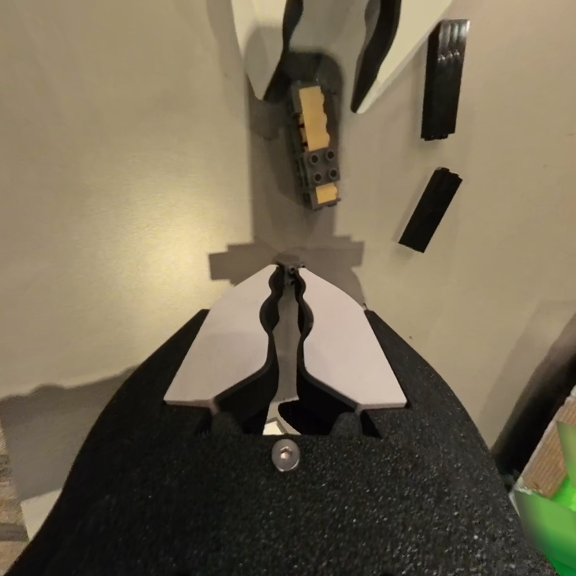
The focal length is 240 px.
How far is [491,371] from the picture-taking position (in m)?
0.23

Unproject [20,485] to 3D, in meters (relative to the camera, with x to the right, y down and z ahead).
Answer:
(-0.182, 0.134, 0.164)

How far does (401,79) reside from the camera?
12.9 centimetres

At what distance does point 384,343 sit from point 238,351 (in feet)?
0.16

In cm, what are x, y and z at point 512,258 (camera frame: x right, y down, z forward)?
(17.4, -2.3, 18.7)

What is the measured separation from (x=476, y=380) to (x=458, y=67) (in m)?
0.24

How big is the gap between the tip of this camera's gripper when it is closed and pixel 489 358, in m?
0.21

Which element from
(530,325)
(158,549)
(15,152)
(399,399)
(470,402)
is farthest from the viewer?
(470,402)

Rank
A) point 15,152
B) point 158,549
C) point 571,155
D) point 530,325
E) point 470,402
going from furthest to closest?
1. point 470,402
2. point 530,325
3. point 571,155
4. point 15,152
5. point 158,549

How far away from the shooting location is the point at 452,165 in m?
0.15

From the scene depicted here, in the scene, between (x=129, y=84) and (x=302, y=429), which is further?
(x=302, y=429)

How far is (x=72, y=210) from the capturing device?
11.9 cm

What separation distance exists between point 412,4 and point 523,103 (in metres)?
0.12

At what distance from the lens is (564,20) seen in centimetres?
13.5

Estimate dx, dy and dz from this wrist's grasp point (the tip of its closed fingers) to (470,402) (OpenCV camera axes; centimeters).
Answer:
(18.1, 12.3, 9.6)

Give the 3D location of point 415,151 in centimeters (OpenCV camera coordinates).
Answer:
(7.5, -8.1, 14.3)

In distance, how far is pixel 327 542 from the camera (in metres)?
0.04

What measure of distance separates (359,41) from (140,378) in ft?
0.57

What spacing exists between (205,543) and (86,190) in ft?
0.47

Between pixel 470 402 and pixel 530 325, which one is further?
pixel 470 402

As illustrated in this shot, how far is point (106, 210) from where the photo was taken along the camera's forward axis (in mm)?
122

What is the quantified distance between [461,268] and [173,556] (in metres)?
0.21

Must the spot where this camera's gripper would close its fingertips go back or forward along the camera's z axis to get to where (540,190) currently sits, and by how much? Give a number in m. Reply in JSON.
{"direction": "forward", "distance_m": 0.027}

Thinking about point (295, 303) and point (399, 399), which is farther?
point (295, 303)

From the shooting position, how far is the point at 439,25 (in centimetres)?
11.7

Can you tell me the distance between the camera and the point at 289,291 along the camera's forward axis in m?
0.16

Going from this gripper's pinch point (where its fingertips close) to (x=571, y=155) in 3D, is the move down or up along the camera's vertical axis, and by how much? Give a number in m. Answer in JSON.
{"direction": "up", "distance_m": 0.081}
